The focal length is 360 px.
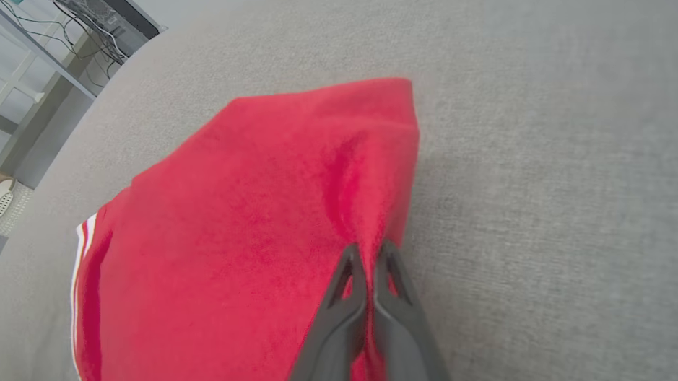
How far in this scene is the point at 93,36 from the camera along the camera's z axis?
123.5 cm

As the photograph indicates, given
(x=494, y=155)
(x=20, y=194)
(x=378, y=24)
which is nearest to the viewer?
(x=494, y=155)

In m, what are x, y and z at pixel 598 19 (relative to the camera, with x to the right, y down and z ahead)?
(0.115, -0.076, 0.153)

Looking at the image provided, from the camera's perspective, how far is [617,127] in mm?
123

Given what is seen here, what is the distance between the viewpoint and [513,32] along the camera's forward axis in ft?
0.57

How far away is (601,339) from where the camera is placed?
0.309ft

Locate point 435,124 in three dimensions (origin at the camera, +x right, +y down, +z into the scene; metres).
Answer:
(0.046, -0.031, 0.170)

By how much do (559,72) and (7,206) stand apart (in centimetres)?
159.5

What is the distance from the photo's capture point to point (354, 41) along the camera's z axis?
25.2 centimetres

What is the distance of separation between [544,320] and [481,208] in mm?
46

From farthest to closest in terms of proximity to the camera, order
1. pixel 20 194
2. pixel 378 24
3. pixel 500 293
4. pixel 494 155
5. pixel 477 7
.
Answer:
pixel 20 194 > pixel 378 24 > pixel 477 7 > pixel 494 155 > pixel 500 293

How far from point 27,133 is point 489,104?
2.04m

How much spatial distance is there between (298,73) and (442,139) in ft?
0.48

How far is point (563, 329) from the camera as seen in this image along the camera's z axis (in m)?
0.10

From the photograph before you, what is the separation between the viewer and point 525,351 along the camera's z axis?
0.338 feet

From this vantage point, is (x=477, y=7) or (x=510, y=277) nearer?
(x=510, y=277)

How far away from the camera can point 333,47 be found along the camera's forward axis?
26.2cm

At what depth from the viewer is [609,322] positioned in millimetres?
95

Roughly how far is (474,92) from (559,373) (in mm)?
123

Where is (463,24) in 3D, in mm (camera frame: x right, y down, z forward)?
(69, -92, 200)

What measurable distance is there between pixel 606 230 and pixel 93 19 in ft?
4.91

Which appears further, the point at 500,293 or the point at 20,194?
the point at 20,194
